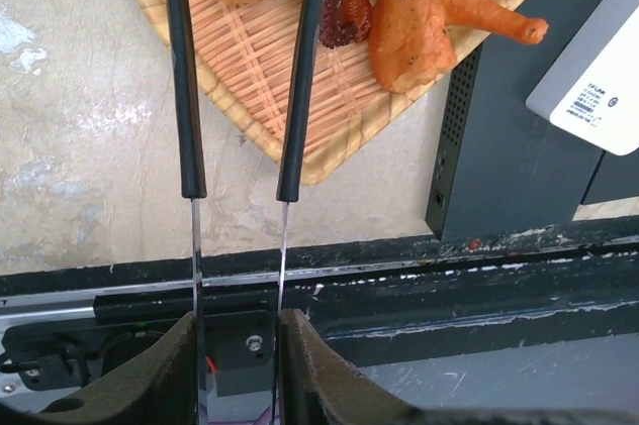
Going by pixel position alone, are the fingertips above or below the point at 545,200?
below
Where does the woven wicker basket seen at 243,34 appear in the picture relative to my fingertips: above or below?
above
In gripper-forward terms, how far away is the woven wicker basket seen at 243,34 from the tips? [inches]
approximately 5.2 in
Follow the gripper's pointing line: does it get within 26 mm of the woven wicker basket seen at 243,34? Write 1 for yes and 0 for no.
0
